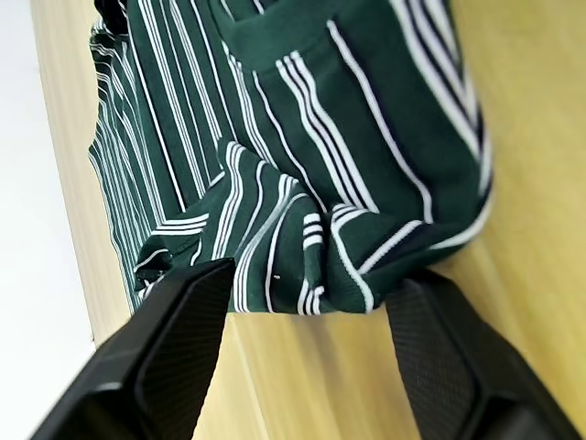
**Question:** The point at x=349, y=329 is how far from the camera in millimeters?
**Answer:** 111

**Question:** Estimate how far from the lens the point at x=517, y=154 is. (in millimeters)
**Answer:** 69

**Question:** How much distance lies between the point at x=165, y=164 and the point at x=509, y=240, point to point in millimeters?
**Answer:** 210

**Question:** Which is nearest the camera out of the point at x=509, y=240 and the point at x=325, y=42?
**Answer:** point at x=509, y=240

